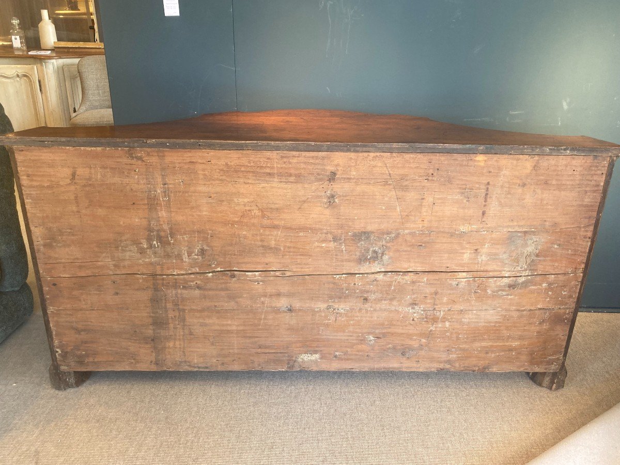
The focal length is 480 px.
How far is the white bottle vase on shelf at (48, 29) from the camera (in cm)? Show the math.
Edge pixels: (44, 9), (49, 49)
Real span ≈ 40.1 cm
Span in pixels = √((49 − 44)² + (49 − 9)²) = 40 px
Distance from the camera = focal length × real span / span in pixels = 480 × 40.1 / 40 = 481.2 cm
